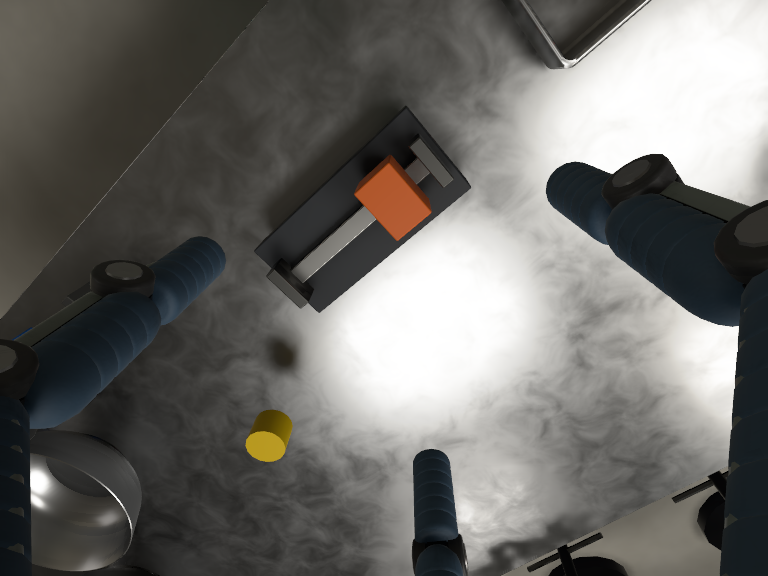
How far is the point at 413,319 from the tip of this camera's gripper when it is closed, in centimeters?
52.4

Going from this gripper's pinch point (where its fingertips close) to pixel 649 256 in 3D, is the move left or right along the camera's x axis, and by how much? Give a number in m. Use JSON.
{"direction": "right", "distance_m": 0.044}

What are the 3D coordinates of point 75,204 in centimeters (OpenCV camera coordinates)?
(-99.0, -26.8, 145.3)

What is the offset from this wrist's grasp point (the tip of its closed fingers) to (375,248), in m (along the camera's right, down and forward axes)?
(-0.016, -0.060, 0.408)

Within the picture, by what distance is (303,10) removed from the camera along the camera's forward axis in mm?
525

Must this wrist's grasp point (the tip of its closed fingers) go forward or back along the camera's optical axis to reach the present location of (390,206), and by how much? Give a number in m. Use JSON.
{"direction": "forward", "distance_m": 0.313}

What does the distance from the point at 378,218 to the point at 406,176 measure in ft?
0.19

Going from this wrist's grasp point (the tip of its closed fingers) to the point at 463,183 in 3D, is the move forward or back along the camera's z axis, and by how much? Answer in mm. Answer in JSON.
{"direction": "forward", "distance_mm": 369}

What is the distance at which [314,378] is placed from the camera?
2.435ft

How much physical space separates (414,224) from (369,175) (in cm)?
7.5

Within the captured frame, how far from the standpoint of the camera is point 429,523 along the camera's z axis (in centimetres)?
16.0

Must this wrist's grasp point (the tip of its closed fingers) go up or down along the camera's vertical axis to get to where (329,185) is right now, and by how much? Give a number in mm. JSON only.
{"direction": "up", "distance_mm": 133}

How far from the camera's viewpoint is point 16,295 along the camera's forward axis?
1.60 meters

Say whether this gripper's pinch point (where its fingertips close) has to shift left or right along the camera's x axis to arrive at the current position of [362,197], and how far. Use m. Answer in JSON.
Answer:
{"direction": "left", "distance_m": 0.028}

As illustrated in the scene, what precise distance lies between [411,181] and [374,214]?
0.06 metres

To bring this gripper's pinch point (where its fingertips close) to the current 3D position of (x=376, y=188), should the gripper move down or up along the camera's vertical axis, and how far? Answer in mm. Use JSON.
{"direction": "up", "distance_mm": 114}

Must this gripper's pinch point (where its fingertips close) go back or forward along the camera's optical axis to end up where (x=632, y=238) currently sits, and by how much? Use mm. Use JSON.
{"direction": "back", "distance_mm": 75}

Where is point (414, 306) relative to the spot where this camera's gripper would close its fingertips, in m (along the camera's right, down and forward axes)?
(0.040, 0.018, 0.512)

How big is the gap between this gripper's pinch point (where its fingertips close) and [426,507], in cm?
7.1

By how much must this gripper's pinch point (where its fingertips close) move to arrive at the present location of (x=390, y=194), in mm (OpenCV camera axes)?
(1, -108, 308)
